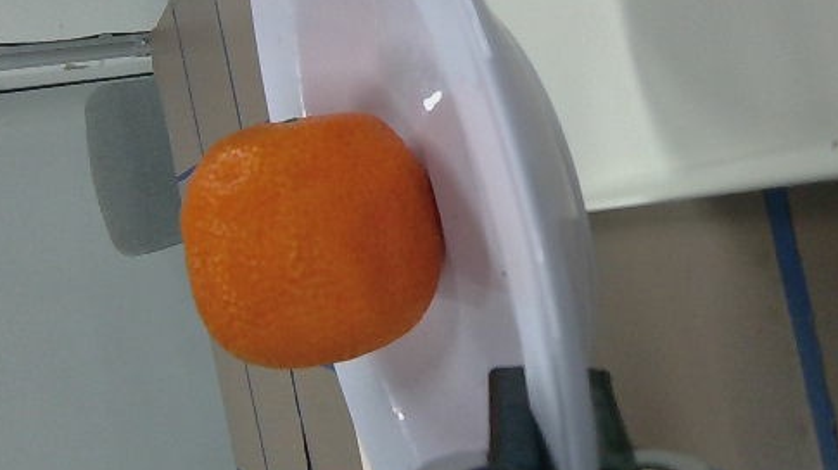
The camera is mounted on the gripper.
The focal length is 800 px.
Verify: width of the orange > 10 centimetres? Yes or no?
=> No
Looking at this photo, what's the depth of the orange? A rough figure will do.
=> 19 centimetres
